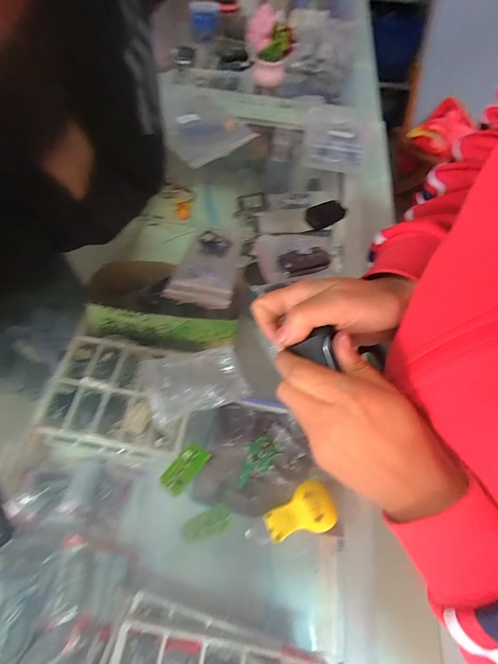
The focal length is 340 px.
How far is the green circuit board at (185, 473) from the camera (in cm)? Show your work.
Edges: (202, 447), (166, 490)
True span ≈ 4.9 cm
Apparent span = √((202 - 166)² + (490 - 447)²) = 56 px
Depth = focal length × true span / apparent span = 340 × 4.9 / 56 = 29.8 cm
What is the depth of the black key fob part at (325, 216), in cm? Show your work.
Edges: (305, 222), (345, 208)
True span ≈ 5.8 cm
Apparent span = √((345 - 305)² + (222 - 208)²) = 42 px
Depth = focal length × true span / apparent span = 340 × 5.8 / 42 = 47.0 cm
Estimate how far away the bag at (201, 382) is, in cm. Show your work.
Edges: (145, 395), (239, 364)
True span ≈ 9.6 cm
Apparent span = √((239 - 145)² + (395 - 364)²) = 99 px
Depth = focal length × true span / apparent span = 340 × 9.6 / 99 = 33.0 cm
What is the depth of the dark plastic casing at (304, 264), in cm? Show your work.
Edges: (278, 266), (330, 256)
True span ≈ 6.6 cm
Apparent span = √((330 - 278)² + (266 - 256)²) = 53 px
Depth = focal length × true span / apparent span = 340 × 6.6 / 53 = 42.3 cm
